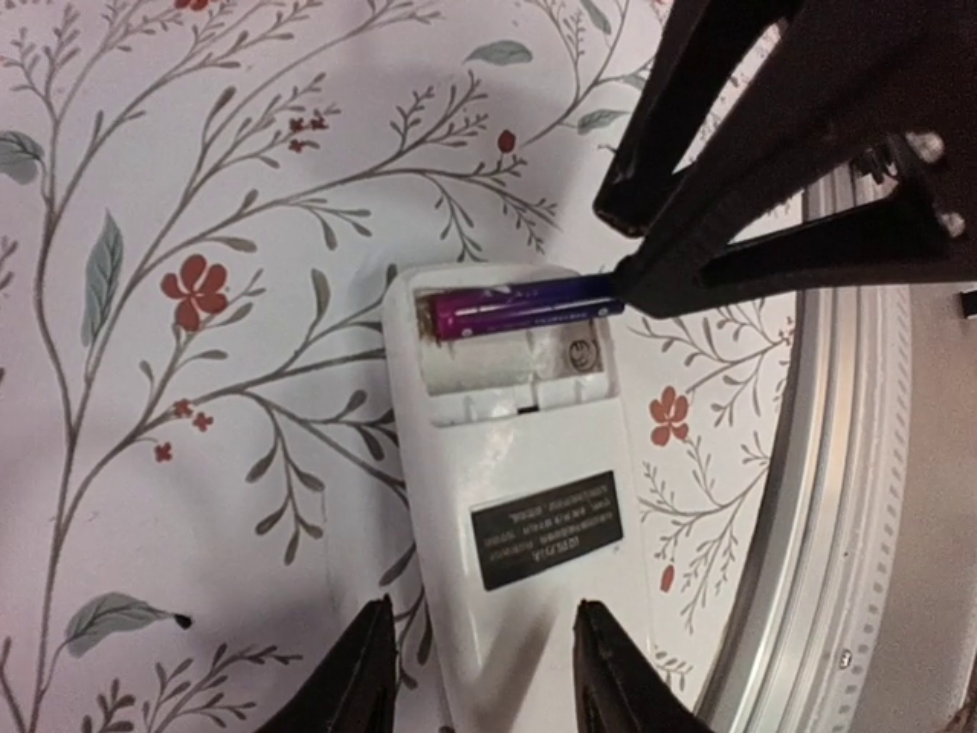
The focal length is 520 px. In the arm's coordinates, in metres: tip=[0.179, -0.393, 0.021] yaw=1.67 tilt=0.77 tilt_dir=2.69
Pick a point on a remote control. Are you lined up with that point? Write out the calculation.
Remote control: pixel (519, 504)
Going straight down, the gripper lands at: (483, 621)
Offset right in the image ≈ 0.008 m
Offset up in the image ≈ 0.024 m
Image right, in the arm's axes = (cos(yaw), sin(yaw)) = (cos(1.67), sin(1.67)) = (-0.099, 0.995)
Image up, in the arm's axes = (-sin(yaw), cos(yaw)) = (-0.995, -0.099)
Move = offset right × image right + offset up × image up = 0.008 × (-0.099, 0.995) + 0.024 × (-0.995, -0.099) = (-0.025, 0.006) m
New position = tip + move = (0.179, -0.393) + (-0.025, 0.006) = (0.154, -0.387) m
Length of the move = √((-0.025)² + 0.006²) = 0.026 m
Lined up (within 0.02 m)? 0.026 ≥ 0.02, so no
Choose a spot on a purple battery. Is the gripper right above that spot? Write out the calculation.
Purple battery: pixel (519, 310)
Going straight down, the gripper lands at: (483, 621)
Offset right in the image ≈ 0.009 m
Offset up in the image ≈ 0.064 m
Image right, in the arm's axes = (cos(yaw), sin(yaw)) = (cos(1.67), sin(1.67)) = (-0.099, 0.995)
Image up, in the arm's axes = (-sin(yaw), cos(yaw)) = (-0.995, -0.099)
Move = offset right × image right + offset up × image up = 0.009 × (-0.099, 0.995) + 0.064 × (-0.995, -0.099) = (-0.065, 0.003) m
New position = tip + move = (0.179, -0.393) + (-0.065, 0.003) = (0.114, -0.390) m
Length of the move = √((-0.065)² + 0.003²) = 0.065 m
Lined up (within 0.02 m)? 0.065 ≥ 0.02, so no
